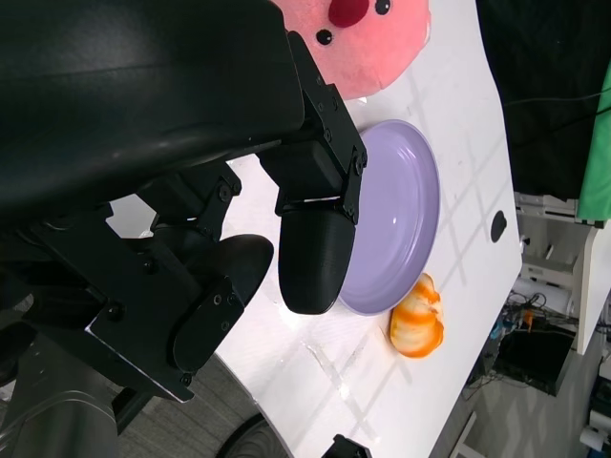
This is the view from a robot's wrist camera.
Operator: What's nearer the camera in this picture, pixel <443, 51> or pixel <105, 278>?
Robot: pixel <105, 278>
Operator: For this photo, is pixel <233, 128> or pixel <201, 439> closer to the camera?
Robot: pixel <233, 128>
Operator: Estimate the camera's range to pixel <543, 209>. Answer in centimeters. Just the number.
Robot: 99
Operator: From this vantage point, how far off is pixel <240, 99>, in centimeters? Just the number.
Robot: 7
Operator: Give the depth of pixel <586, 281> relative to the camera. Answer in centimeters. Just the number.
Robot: 107
